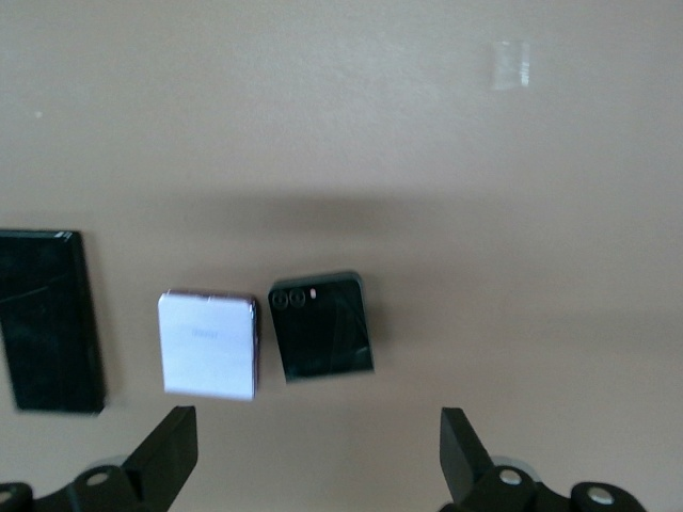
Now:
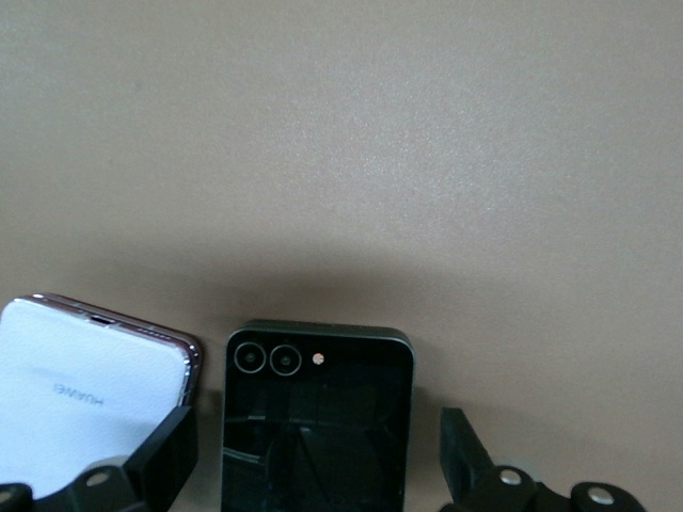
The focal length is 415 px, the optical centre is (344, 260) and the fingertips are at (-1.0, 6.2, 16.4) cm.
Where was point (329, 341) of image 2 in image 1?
[316, 285]
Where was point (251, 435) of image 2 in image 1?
[289, 337]
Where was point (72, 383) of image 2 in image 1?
[200, 328]
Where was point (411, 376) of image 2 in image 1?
[360, 297]
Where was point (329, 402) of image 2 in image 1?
[323, 315]
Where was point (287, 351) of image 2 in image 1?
[297, 293]
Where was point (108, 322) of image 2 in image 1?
[208, 296]
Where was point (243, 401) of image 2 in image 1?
[282, 322]
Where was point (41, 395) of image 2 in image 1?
[187, 337]
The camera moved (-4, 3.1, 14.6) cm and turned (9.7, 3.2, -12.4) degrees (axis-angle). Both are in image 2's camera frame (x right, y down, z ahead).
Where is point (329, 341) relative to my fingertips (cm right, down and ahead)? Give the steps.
Match in image 1: (316, 285)
Lens distortion: small
Without the rotation = (316, 285) rotated by (-9.7, -3.2, 12.4) degrees = (279, 347)
Shift in x = 279 - 329 = -50 px
Pixels from centre = 279 - 344 = -65 px
Depth = (focal length * move right - pixels from centre * move ahead) / shift = (415 * (-4) - (-65) * 14.6) / (-50) = (-1660 - (-949)) / (-50) = -711 / (-50) = 14.2 cm
Right of the camera = (x - centre x) * depth / focal length = (329 - 344) * 14.2 / 415 = -0.5 cm
Down from the camera = (y - centre y) * depth / focal length = (341 - 260) * 14.2 / 415 = 2.8 cm
From the fingertips = (right, down, depth) - fingertips = (-0.5, 2.8, 14.2) - (-1.0, 6.2, 16.4) = (0.5, -3.4, -2.2) cm
Between the fingers? no
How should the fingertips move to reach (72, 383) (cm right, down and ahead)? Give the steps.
Match in image 1: (200, 328)
Lens distortion: small
Without the rotation = (200, 328) rotated by (-9.7, -3.2, 12.4) degrees = (148, 367)
Shift in x = 148 - 72 = 76 px
Pixels from centre = 148 - 344 = -196 px
Depth = (focal length * move right - pixels from centre * move ahead) / shift = (415 * (-4) - (-196) * 14.6) / 76 = (-1660 - (-2861.6)) / 76 = 1201.6 / 76 = 15.8 cm
Right of the camera = (x - centre x) * depth / focal length = (72 - 344) * 15.8 / 415 = -10.4 cm
Down from the camera = (y - centre y) * depth / focal length = (383 - 260) * 15.8 / 415 = 4.7 cm
From the fingertips = (right, down, depth) - fingertips = (-10.4, 4.7, 15.8) - (-1.0, 6.2, 16.4) = (-9.4, -1.5, -0.6) cm
Between the fingers? no
